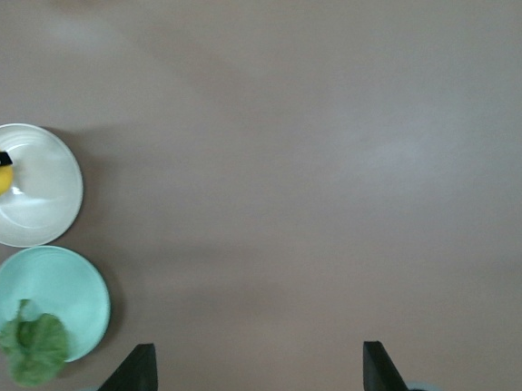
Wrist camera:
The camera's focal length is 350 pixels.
Query: Any idea how wide the lettuce @ (34, 350) is? Tell me briefly.
Result: Approximately 11.7 cm.
